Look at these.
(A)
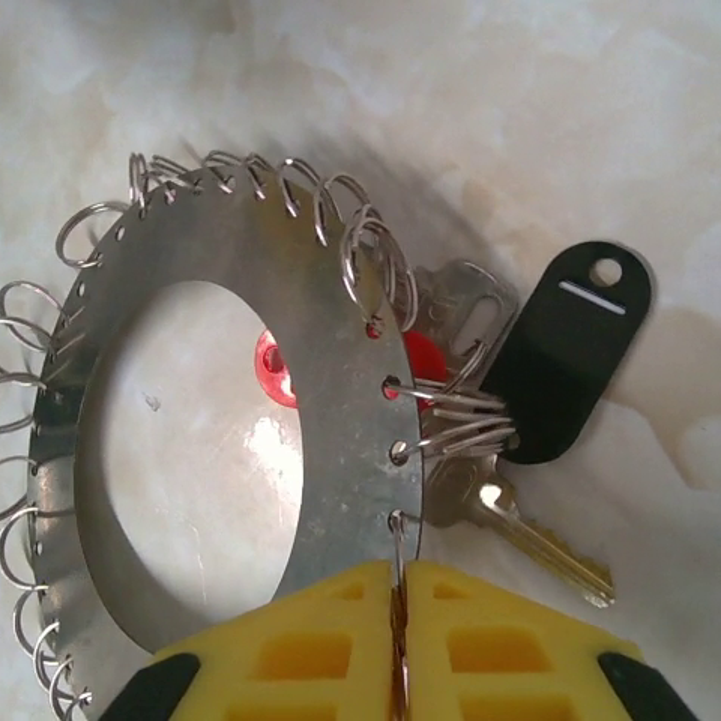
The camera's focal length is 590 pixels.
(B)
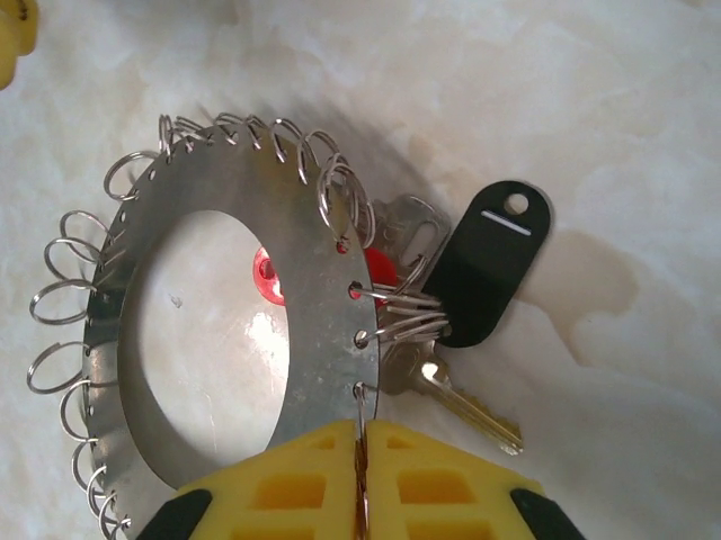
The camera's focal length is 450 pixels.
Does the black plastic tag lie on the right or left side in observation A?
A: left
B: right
B
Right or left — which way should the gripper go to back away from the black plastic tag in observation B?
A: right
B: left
B
